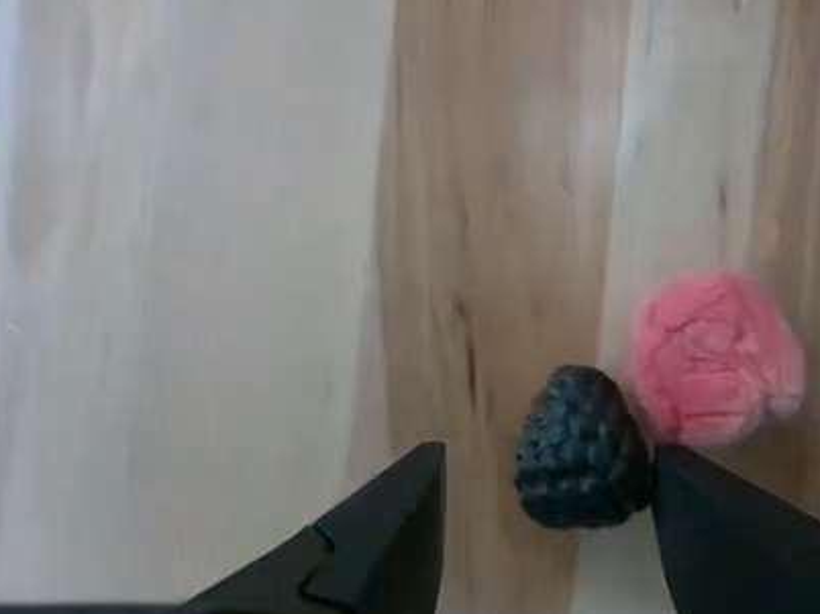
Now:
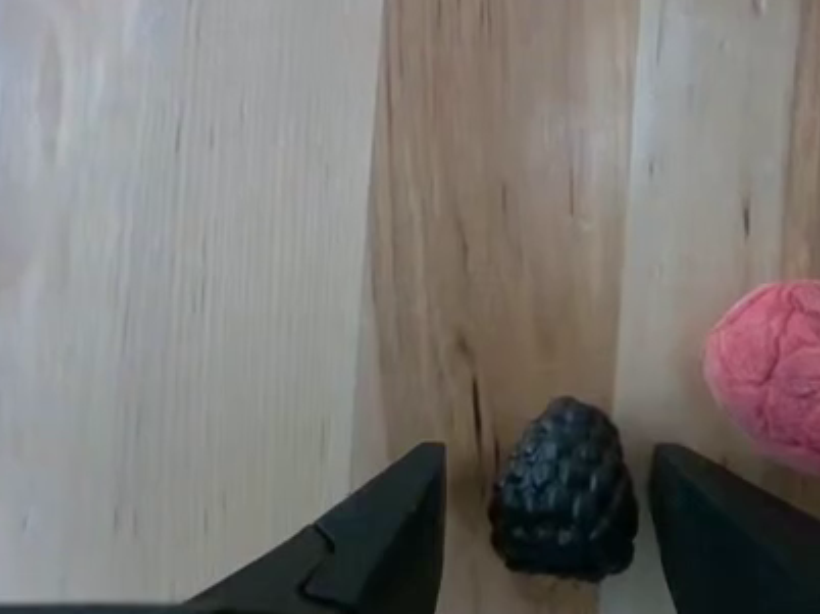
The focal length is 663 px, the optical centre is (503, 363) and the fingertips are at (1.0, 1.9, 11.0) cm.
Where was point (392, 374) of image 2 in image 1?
[394, 334]
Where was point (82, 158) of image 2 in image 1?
[110, 123]
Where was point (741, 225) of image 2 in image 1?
[718, 204]
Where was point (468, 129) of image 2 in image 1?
[471, 111]
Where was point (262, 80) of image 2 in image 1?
[281, 62]
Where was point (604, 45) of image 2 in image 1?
[599, 38]
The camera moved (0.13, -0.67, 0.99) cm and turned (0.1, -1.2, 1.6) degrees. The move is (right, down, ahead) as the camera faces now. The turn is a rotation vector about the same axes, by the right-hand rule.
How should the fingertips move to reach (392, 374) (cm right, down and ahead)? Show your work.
Match in image 1: (394, 334)
Lens distortion: small
Without the rotation = (394, 334) rotated by (-0.1, 1.2, -1.6) degrees = (407, 338)
Parallax in y = 338 - 374 = -36 px
Pixels from centre = 338 - 363 = -25 px
Depth = (focal length * move down - pixels from centre * move ahead) / parallax = (663 * (-0.67) - (-25) * 0.99) / (-36) = (-444.21 - (-24.75)) / (-36) = -419.46 / (-36) = 11.7 cm
Right of the camera = (x - centre x) * depth / focal length = (392 - 503) * 11.7 / 663 = -2.0 cm
Down from the camera = (y - centre y) * depth / focal length = (374 - 363) * 11.7 / 663 = 0.2 cm
Offset = (right, down, depth) - fingertips = (-2.0, 0.2, 11.7) - (1.0, 1.9, 11.0) = (-3.0, -1.7, 0.7) cm
Is that point where the fingertips would close? maybe
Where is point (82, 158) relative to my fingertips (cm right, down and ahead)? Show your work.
Match in image 1: (110, 123)
Lens distortion: small
Without the rotation = (110, 123) rotated by (-0.1, 1.2, -1.6) degrees = (122, 138)
Parallax in x = 122 - 82 = 40 px
Pixels from centre = 122 - 503 = -381 px
Depth = (focal length * move right - pixels from centre * move ahead) / parallax = (663 * 0.13 - (-381) * 0.99) / 40 = (86.19 - (-377.19)) / 40 = 463.38 / 40 = 11.6 cm
Right of the camera: about -7.5 cm
Down from the camera: about -3.7 cm
Offset = (right, down, depth) - fingertips = (-7.5, -3.7, 11.6) - (1.0, 1.9, 11.0) = (-8.5, -5.6, 0.6) cm
Is that point where the fingertips would close? no
